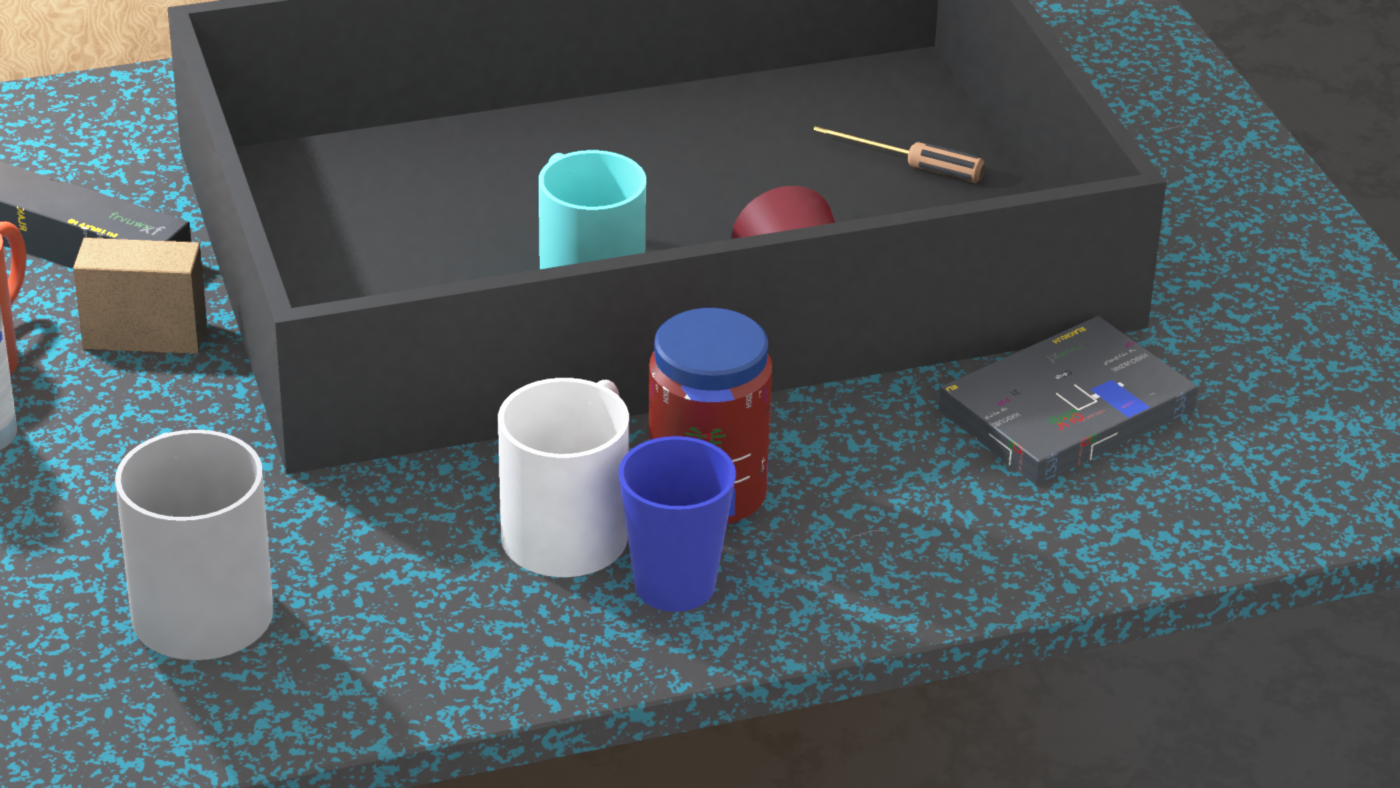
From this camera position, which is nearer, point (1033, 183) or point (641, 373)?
point (641, 373)

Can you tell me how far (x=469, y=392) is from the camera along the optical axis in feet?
6.811

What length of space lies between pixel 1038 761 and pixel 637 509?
3.790 ft

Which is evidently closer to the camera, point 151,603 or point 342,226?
point 151,603

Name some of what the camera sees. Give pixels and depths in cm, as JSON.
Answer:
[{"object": "screwdriver", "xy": [932, 159], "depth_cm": 235.0}, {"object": "box", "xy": [1067, 399], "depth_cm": 211.6}]

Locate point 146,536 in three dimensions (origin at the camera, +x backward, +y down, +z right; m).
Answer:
(-1.877, 0.083, -0.322)

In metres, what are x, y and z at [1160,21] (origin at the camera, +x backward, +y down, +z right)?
(-2.550, -0.294, 0.364)

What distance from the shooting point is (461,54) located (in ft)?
7.821

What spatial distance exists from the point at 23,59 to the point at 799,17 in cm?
64.0

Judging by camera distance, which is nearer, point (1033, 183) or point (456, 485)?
point (456, 485)

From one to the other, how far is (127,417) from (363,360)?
185mm

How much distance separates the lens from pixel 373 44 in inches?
92.78

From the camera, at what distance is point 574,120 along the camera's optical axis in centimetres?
241.1

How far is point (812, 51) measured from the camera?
2.476 metres

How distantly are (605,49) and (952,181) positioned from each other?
0.927 feet

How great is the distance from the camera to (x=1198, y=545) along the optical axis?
79.99 inches

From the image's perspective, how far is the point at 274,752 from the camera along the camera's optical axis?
1865 mm

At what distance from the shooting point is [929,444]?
6.920 feet
